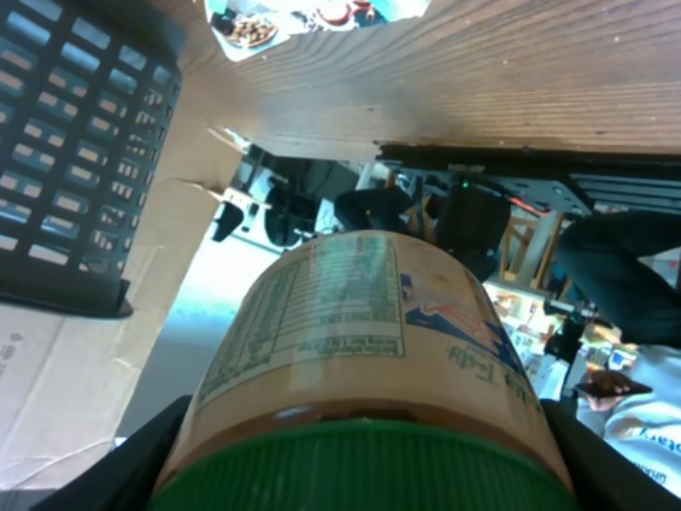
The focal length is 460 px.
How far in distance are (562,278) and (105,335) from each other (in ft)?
4.430

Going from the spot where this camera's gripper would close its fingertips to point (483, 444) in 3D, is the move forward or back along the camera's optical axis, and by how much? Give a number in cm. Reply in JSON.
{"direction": "back", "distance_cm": 3.3}

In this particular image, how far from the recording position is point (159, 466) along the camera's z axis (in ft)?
0.246

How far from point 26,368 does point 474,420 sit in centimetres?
82.9

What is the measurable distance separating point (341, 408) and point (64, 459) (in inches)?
35.77

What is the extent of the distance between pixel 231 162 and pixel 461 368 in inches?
34.49

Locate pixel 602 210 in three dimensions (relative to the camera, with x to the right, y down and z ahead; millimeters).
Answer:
(721, -123, 1203)

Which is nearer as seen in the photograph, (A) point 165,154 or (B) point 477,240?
(B) point 477,240

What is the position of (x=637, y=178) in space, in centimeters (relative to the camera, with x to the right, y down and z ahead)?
(21.5, -5.6, 31.3)

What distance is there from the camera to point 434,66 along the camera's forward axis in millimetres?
316

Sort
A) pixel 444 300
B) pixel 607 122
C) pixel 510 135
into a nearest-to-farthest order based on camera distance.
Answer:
pixel 444 300 < pixel 607 122 < pixel 510 135

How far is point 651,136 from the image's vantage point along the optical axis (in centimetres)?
27.8

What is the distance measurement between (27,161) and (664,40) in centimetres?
44.2

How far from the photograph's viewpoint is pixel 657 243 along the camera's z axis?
113.3 centimetres

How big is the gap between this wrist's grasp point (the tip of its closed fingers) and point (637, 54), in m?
0.231

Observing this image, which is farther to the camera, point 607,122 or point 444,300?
point 607,122

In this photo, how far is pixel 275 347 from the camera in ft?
0.263

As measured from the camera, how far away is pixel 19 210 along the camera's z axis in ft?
1.268

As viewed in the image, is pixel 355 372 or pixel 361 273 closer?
pixel 355 372

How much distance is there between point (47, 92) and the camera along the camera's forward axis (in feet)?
1.276

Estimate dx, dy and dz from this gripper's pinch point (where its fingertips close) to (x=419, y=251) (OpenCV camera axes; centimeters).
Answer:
(1.0, -3.5, 0.8)

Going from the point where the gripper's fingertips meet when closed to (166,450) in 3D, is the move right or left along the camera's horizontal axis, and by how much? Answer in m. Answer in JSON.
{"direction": "left", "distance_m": 0.036}

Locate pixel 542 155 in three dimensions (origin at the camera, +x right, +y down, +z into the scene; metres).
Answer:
(0.172, -0.085, 0.375)

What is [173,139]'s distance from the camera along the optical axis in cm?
79.7

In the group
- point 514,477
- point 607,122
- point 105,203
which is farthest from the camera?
point 105,203

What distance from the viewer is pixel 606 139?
30.7 cm

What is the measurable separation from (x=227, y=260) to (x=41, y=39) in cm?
344.9
